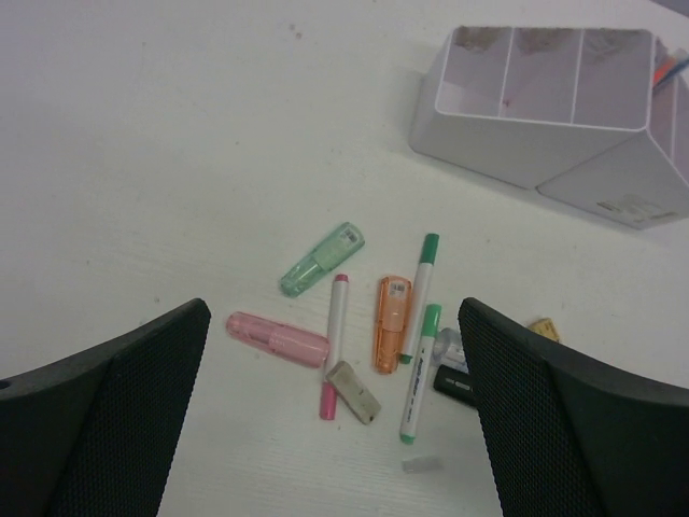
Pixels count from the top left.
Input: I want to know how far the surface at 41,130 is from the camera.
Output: 342mm
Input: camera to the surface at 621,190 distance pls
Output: 394mm
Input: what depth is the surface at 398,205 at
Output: 402mm
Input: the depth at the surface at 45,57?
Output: 354mm
